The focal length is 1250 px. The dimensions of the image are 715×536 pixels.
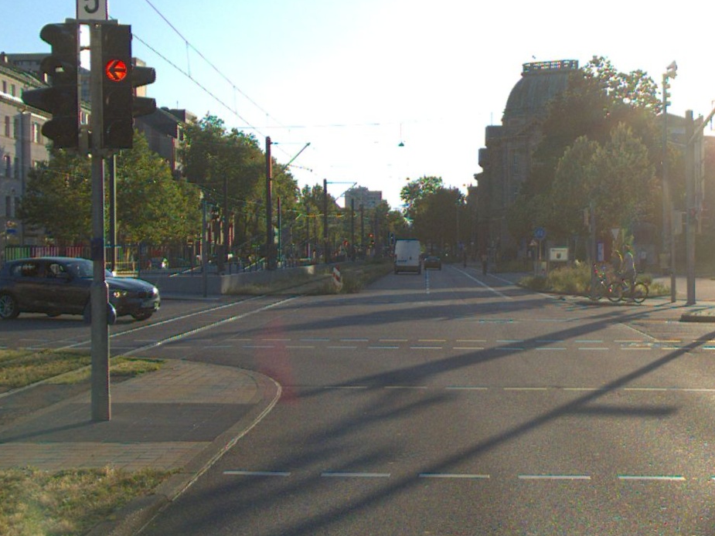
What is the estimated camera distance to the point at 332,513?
25.0ft

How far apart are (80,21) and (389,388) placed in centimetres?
544

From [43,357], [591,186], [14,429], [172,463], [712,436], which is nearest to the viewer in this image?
[172,463]

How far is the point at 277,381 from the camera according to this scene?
15.1 meters

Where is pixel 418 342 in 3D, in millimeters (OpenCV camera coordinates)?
(1097, 1270, 22254)

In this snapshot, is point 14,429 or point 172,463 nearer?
point 172,463

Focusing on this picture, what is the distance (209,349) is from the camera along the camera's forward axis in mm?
20708

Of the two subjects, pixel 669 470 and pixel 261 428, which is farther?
pixel 261 428

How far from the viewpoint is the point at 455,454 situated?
32.3ft

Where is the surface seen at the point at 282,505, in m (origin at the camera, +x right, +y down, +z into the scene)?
(-0.46, 1.40, 7.78)

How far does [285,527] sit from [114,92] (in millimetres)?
5332

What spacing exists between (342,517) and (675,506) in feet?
6.87

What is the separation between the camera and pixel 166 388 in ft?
47.9

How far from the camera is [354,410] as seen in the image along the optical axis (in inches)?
498

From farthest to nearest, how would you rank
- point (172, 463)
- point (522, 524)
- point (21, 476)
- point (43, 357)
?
point (43, 357) → point (172, 463) → point (21, 476) → point (522, 524)

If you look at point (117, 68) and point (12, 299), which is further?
point (12, 299)

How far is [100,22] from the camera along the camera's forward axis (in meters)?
11.6

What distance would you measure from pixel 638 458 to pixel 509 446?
44.7 inches

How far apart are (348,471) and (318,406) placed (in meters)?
3.91

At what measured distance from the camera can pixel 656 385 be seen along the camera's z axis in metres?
14.8

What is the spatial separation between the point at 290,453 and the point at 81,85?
380 cm

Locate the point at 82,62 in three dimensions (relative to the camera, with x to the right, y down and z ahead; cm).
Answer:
(-246, -176, 1142)

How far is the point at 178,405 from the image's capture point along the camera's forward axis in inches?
510
